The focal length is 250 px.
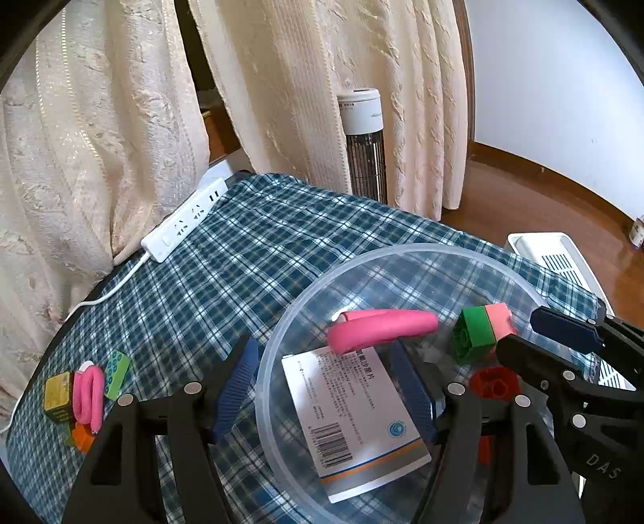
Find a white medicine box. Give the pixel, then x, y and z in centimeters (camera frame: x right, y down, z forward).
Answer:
(354,419), at (1.8, 8.5, 12.7)

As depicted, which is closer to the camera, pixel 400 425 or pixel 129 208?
pixel 400 425

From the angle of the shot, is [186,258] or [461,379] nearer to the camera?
[461,379]

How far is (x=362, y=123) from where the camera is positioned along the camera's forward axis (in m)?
0.464

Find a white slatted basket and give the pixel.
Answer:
(564, 262)

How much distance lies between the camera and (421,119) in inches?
31.98

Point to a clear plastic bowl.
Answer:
(282, 323)

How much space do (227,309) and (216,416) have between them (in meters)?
0.189

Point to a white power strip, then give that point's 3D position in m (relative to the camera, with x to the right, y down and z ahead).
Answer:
[185, 220], at (-0.226, -0.088, 0.358)

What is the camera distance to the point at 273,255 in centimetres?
28.2

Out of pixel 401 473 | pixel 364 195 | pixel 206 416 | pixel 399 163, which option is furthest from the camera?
pixel 399 163

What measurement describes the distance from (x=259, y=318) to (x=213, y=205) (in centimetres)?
27.1

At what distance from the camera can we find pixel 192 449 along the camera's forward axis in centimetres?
4.6

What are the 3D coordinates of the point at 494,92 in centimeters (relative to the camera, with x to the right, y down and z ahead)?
(148.9, -157.7, 133.0)

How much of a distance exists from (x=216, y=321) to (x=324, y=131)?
1.305 feet

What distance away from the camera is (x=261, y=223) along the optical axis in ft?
1.100

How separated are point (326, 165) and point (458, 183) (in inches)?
42.27

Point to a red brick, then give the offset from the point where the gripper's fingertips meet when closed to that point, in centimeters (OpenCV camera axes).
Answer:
[495,383], offset (11.3, 3.7, -0.8)

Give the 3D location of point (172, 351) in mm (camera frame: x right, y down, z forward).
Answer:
(-157, 81, 216)

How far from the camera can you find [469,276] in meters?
0.201

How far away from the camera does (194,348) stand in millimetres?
214

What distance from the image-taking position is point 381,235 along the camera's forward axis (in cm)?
26.9

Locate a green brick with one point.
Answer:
(118, 375)
